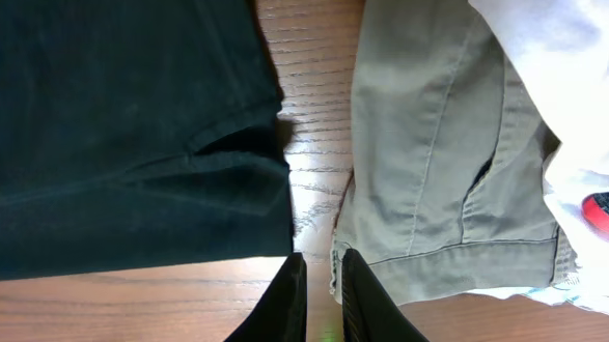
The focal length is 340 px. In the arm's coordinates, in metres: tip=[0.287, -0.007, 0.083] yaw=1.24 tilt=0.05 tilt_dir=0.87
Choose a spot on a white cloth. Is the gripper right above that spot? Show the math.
White cloth: at (570, 17)
Going straight down, the gripper lands at: (313, 140)
Offset right in the picture ≈ 0.091 m
Offset up in the picture ≈ 0.065 m
Picture right, in the arm's axes = (cos(yaw), sin(yaw)) = (cos(1.24), sin(1.24)) = (0.325, 0.946)
Picture up, in the arm's axes = (-sin(yaw), cos(yaw)) = (-0.946, 0.325)
Move = offset right × picture right + offset up × picture up = 0.091 × (0.325, 0.946) + 0.065 × (-0.946, 0.325) = (-0.032, 0.107) m
New position = tip + move = (0.287, -0.007) + (-0.032, 0.107) = (0.255, 0.100) m
Distance to move = √((-0.032)² + 0.107²) = 0.112 m
Lined up (within 0.02 m)? 0.112 ≥ 0.02, so no
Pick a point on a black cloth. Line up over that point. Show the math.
Black cloth: at (141, 167)
Going straight down, the gripper lands at: (313, 140)
Offset right in the picture ≈ -0.097 m
Offset up in the picture ≈ -0.016 m
Picture right, in the arm's axes = (cos(yaw), sin(yaw)) = (cos(1.24), sin(1.24)) = (0.325, 0.946)
Picture up, in the arm's axes = (-sin(yaw), cos(yaw)) = (-0.946, 0.325)
Move = offset right × picture right + offset up × picture up = -0.097 × (0.325, 0.946) + (-0.016) × (-0.946, 0.325) = (-0.016, -0.097) m
New position = tip + move = (0.287, -0.007) + (-0.016, -0.097) = (0.271, -0.104) m
Distance to move = √((-0.016)² + (-0.097)²) = 0.098 m
Lined up before the move (within 0.02 m)? 0.098 ≥ 0.02, so no
